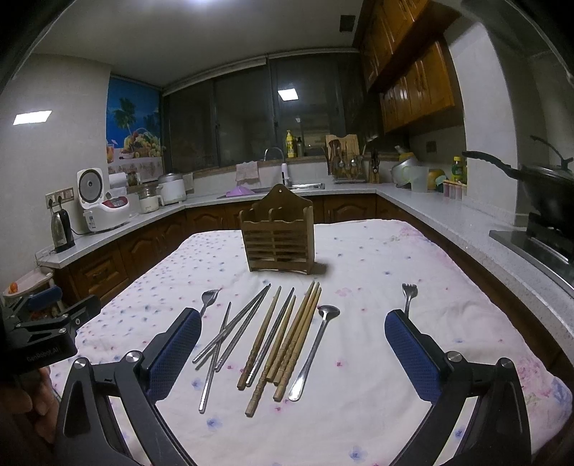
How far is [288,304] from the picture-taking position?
0.36m

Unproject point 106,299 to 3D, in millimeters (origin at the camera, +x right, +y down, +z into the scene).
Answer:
(-964, 277, 819)

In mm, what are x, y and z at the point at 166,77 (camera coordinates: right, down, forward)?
(-1407, -1891, 1636)

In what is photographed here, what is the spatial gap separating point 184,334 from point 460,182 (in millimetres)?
1390

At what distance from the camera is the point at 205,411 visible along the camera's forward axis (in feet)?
0.57

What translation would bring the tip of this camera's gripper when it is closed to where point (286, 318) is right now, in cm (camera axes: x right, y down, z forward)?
(-0.8, 7.5, 19.7)

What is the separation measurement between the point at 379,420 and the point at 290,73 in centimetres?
249.5

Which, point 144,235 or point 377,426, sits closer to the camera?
point 377,426

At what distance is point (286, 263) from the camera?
1.543 ft

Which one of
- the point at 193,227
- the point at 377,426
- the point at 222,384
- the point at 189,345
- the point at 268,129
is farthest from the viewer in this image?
the point at 268,129

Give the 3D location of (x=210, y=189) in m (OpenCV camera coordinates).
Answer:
(-0.820, -0.570, 2.080)

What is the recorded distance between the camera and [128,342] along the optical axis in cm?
26.5

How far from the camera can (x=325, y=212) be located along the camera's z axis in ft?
4.79

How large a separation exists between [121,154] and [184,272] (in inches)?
74.45

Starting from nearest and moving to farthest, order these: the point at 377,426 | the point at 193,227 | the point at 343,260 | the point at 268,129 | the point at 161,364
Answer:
the point at 161,364
the point at 377,426
the point at 343,260
the point at 193,227
the point at 268,129

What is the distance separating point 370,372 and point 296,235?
0.29 metres

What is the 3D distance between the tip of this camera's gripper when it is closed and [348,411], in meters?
0.14

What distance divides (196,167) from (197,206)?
0.90 meters

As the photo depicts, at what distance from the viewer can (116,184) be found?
1373 mm

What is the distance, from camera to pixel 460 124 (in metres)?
0.89

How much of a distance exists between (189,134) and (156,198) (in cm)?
103.4

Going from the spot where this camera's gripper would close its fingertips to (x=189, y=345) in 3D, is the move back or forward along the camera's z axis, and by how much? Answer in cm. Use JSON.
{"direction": "back", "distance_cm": 4.0}

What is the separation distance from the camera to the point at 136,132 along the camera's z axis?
1.63 meters

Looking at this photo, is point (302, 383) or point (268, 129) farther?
point (268, 129)

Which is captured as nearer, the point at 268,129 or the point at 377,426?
the point at 377,426

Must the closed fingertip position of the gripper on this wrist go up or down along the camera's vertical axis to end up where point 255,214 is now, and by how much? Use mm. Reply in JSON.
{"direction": "up", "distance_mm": 111}

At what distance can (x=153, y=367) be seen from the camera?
0.192 ft
